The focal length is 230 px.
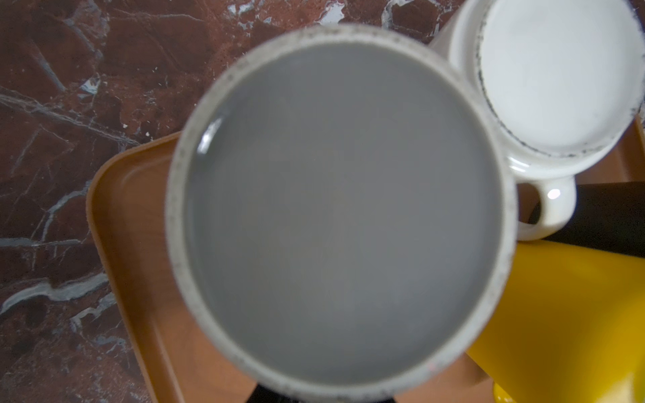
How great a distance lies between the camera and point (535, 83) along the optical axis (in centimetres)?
8.6

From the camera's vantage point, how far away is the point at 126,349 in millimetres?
157

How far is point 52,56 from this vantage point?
15.2 centimetres

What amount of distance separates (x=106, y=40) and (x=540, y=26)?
9.56 inches

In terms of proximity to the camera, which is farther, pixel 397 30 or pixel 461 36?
pixel 397 30

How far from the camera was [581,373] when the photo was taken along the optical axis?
0.251ft

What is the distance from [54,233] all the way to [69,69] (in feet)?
0.341

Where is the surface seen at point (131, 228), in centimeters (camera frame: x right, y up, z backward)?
(-12.9, -1.7, -15.3)

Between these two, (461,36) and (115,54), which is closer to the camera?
(461,36)

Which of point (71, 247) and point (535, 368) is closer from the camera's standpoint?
point (535, 368)

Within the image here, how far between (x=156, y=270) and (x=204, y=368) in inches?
2.84

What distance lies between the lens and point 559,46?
0.283ft

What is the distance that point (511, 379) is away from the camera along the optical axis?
9.9 centimetres

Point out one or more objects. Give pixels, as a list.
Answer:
- grey mug (341, 209)

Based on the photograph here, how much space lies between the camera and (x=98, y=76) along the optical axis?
154 mm

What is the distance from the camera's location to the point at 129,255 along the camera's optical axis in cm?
15.2

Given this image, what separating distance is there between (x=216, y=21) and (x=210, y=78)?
1.48 inches

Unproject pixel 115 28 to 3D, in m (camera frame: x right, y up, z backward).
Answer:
(-0.141, 0.110, -0.155)
